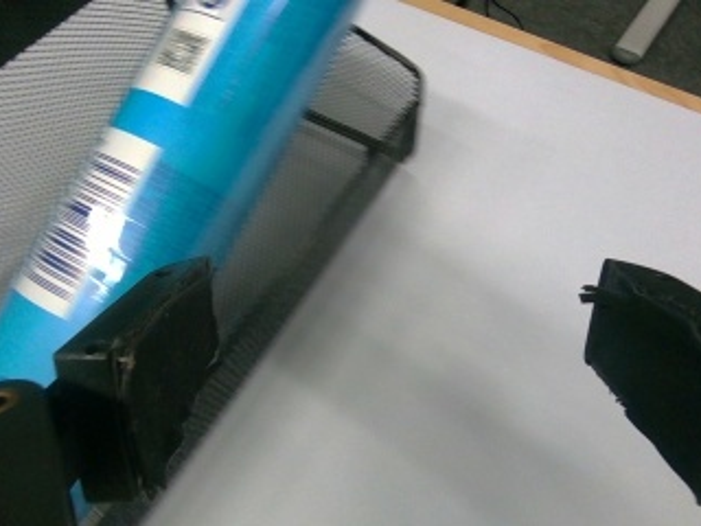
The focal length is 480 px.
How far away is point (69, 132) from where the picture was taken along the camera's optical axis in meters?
0.287

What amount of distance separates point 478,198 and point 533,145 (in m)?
0.055

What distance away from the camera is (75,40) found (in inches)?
10.82

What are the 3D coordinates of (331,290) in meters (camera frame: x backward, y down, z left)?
(-0.257, 0.015, 0.010)

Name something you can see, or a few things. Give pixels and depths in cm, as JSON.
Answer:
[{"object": "tube", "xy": [163, 165], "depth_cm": 14.7}]

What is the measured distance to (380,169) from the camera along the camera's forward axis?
284 mm

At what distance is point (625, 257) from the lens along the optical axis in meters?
0.260

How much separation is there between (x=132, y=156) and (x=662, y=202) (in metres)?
0.281

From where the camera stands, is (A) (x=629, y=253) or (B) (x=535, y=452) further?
(A) (x=629, y=253)

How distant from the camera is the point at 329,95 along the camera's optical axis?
0.277m

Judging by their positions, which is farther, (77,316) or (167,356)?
(77,316)

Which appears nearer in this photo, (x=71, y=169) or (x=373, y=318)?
(x=373, y=318)

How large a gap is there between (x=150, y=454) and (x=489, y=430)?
0.187m

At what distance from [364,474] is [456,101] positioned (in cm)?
23.5

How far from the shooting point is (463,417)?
225mm

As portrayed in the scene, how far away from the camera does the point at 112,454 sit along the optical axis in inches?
2.62

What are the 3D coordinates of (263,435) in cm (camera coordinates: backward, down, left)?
(-22.5, 8.1, 4.1)

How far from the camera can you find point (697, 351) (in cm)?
6.7
